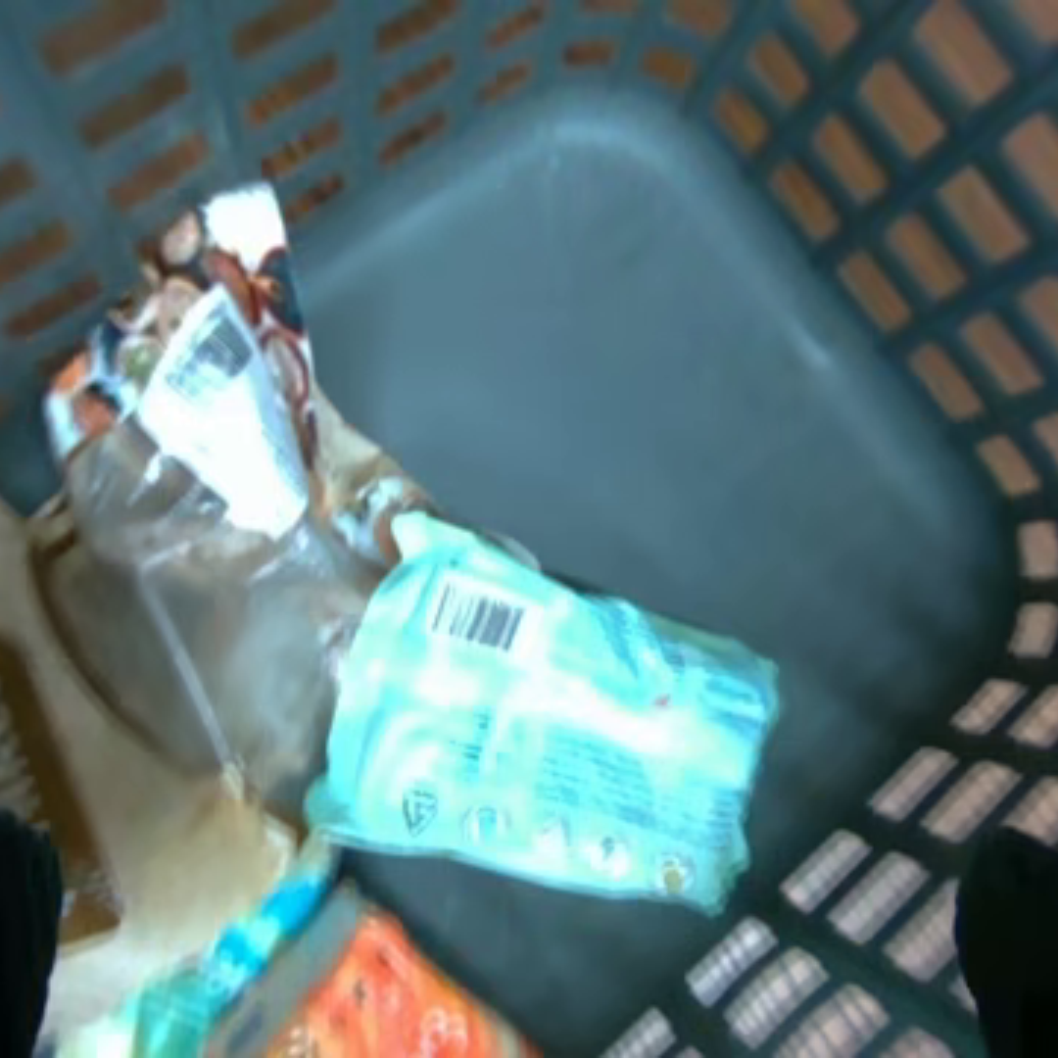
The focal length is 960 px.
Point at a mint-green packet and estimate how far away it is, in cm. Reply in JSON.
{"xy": [551, 721], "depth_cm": 24.2}
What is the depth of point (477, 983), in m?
0.27
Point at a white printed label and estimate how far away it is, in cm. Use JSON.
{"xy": [213, 409], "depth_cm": 22.3}
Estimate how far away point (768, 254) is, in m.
0.31
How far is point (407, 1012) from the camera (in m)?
0.23
